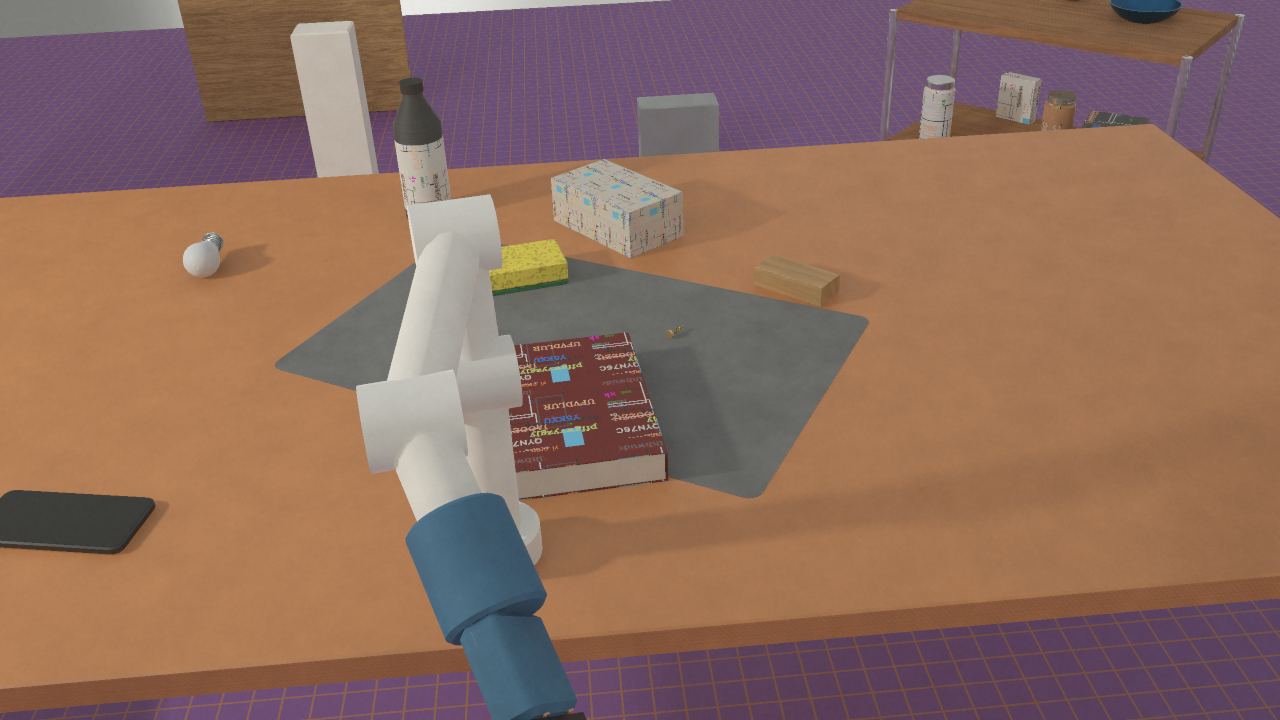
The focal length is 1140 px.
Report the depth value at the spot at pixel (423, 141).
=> About 148 cm.
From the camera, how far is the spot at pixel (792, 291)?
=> About 133 cm.
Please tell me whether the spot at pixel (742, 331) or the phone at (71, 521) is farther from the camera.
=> The spot at pixel (742, 331).
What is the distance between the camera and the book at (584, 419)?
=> About 108 cm.
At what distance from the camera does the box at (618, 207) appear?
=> About 141 cm.
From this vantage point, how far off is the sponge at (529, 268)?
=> About 135 cm.
